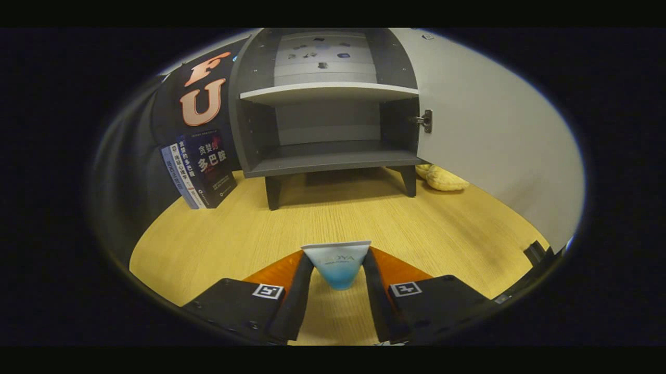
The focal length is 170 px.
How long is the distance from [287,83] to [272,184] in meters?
0.455

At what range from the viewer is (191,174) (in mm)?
328

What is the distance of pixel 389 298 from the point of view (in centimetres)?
6.9

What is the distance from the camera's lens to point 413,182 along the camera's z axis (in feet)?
1.284

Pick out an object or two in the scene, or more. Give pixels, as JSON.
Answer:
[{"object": "wooden table", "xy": [364, 223]}, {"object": "small white-and-blue tube", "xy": [338, 265]}, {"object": "grey cabinet", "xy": [327, 93]}]

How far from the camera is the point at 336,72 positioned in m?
0.478

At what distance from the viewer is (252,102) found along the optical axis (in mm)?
320

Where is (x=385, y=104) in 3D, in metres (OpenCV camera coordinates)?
(0.170, -0.355, 0.499)

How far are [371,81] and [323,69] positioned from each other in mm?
190

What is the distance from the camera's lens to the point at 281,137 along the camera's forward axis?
0.584m

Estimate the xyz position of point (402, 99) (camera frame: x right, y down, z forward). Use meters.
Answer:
(0.187, -0.304, 0.387)

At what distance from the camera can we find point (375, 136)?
2.042 feet

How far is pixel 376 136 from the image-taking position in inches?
24.52

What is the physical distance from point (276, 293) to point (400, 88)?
43.2cm
